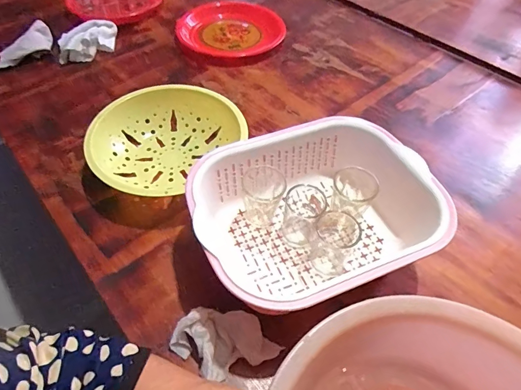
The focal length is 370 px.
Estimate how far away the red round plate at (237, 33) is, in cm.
90.5
